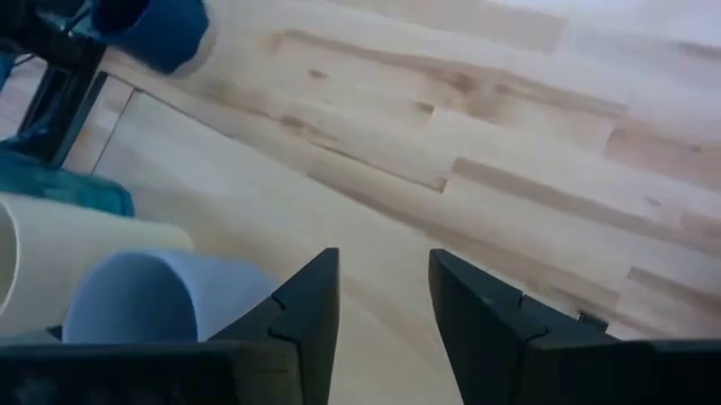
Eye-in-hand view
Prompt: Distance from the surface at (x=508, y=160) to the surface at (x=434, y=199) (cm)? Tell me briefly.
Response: Between the surface at (x=434, y=199) and the surface at (x=508, y=160), the distance is 8.5 cm.

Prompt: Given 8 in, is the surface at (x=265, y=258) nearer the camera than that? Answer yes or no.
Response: No

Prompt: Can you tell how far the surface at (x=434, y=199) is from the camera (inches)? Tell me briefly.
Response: The depth of the surface at (x=434, y=199) is 15.4 in.

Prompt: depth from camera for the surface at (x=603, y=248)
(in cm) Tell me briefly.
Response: Looking through the camera, the surface at (x=603, y=248) is about 34.0 cm away.

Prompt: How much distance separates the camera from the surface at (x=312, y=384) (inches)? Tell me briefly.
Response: The distance between the lens and the surface at (x=312, y=384) is 2.7 in.

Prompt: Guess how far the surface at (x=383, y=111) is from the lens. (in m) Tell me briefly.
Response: The depth of the surface at (x=383, y=111) is 0.423 m.

